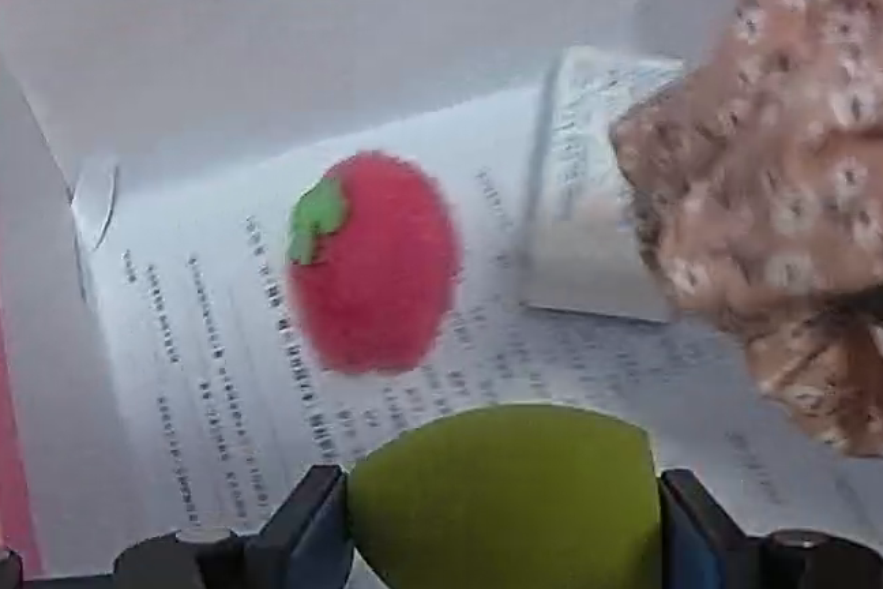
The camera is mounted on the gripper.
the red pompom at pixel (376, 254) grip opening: 4.4 centimetres
